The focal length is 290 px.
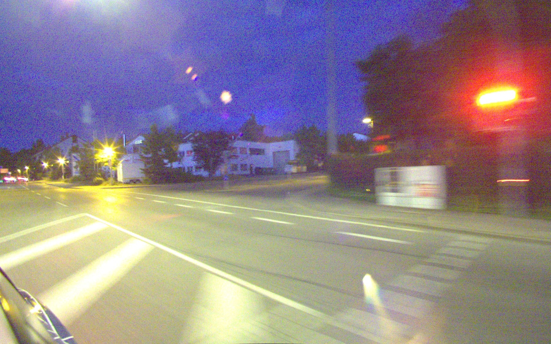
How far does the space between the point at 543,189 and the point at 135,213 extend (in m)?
13.5

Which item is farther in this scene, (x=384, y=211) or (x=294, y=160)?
(x=294, y=160)

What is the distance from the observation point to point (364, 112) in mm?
20287

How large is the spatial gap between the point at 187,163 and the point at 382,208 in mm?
50631

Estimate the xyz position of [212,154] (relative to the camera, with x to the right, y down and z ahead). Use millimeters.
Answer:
(-7562, -2086, 37051)

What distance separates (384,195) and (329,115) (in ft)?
20.5

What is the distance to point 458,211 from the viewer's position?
29.5ft

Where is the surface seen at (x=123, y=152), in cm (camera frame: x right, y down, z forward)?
(-1870, -231, 3615)

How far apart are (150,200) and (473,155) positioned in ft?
51.7

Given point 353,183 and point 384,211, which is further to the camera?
point 353,183

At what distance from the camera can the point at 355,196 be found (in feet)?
41.9

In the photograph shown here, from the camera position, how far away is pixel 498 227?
22.2 ft

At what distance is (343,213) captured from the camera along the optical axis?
9.93m

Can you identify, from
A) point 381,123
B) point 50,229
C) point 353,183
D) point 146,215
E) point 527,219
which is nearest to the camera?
point 527,219

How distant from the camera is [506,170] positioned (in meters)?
8.56

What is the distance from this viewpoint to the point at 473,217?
314 inches

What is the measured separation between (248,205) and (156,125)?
24.4m

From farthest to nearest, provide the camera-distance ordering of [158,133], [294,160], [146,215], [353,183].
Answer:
[294,160] → [158,133] → [353,183] → [146,215]

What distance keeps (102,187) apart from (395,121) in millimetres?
31713

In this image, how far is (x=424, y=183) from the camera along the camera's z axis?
9.91 metres

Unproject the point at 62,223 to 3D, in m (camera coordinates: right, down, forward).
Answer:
(-6.67, 1.63, 9.16)

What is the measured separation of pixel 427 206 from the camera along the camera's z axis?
32.5 ft

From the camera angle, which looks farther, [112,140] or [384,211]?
[112,140]
